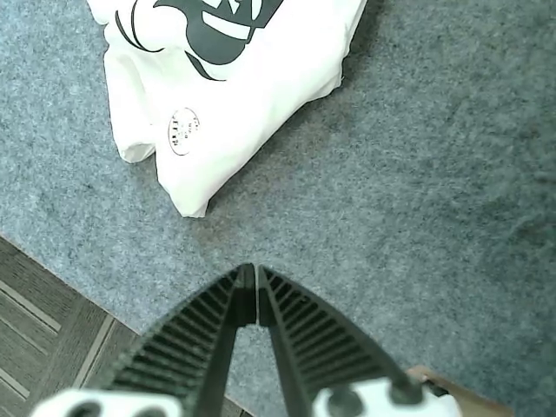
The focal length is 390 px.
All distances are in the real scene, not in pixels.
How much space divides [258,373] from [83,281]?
0.123 m

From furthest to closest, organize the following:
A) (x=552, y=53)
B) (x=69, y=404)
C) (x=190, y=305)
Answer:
1. (x=552, y=53)
2. (x=190, y=305)
3. (x=69, y=404)

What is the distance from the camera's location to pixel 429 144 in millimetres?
211

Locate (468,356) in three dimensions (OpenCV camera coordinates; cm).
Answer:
(10.3, 7.9, 20.6)

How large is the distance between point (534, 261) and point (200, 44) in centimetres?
20.4

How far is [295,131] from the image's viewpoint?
0.224 m

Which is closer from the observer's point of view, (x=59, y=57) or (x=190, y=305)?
(x=190, y=305)

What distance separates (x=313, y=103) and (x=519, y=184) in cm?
11.5

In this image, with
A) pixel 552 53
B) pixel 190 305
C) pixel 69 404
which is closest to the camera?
pixel 69 404

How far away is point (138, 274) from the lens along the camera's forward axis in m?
0.242

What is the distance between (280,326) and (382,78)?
0.164 m

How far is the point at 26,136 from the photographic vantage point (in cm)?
25.7

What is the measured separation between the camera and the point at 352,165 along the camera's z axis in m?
0.218

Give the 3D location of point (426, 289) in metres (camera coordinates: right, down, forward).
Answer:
(0.083, 0.045, 0.210)

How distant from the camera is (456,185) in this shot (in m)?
0.208

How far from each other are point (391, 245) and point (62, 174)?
206 millimetres

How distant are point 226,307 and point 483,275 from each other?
15.6 centimetres

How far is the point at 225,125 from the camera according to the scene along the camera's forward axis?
0.204m

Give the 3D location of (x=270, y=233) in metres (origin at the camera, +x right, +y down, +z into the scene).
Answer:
(0.000, 0.016, 0.226)

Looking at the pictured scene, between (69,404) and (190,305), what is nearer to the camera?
(69,404)

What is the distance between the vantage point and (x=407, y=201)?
21.2cm

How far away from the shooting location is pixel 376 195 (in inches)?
8.48

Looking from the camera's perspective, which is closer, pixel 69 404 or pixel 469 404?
pixel 69 404
